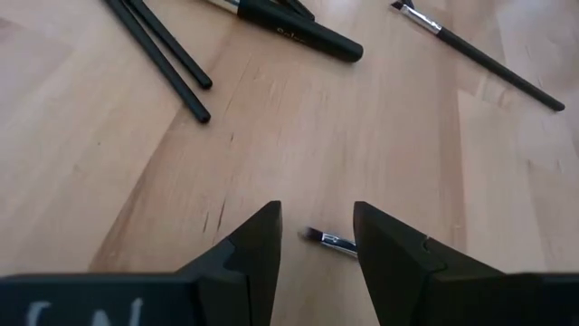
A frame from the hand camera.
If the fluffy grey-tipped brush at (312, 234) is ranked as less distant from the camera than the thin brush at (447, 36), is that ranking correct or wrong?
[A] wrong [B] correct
B
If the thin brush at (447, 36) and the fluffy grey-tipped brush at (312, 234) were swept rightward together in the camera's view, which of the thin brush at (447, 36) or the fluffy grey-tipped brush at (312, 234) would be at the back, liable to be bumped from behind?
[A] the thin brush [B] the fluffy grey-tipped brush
B
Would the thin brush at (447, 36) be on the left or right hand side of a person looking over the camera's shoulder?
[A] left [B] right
B
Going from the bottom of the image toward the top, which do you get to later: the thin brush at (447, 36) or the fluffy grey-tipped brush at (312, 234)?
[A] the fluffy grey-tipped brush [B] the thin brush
B
